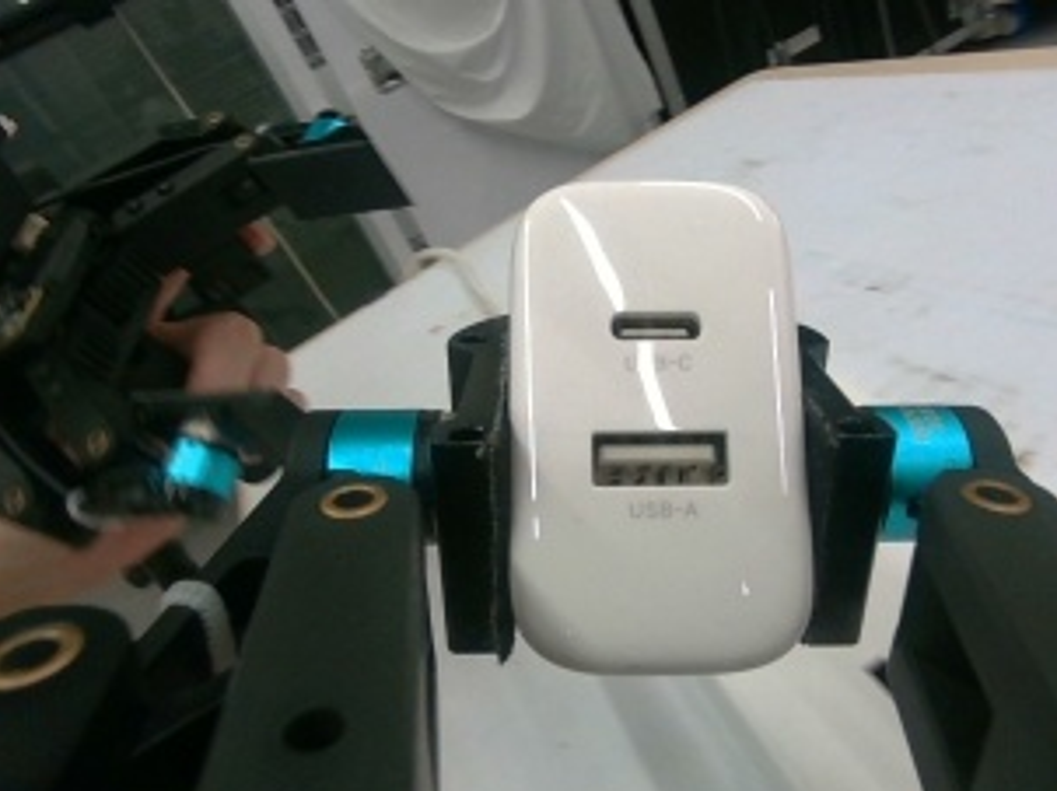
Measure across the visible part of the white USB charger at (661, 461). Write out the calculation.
Real size ≈ 6.1 cm
Endpoints: (661, 183), (661, 670)
Size in pixels = 670 − 183 = 487 px
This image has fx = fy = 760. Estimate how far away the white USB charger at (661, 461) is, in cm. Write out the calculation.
Depth = focal length × real size ÷ size in pixels = 760 × 6.1 ÷ 487 = 9.5 cm
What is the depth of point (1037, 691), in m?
0.055
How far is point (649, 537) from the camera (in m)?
0.090
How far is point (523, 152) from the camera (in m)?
1.795
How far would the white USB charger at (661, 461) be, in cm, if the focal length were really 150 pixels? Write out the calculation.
Depth = focal length × real size ÷ size in pixels = 150 × 6.1 ÷ 487 = 1.9 cm
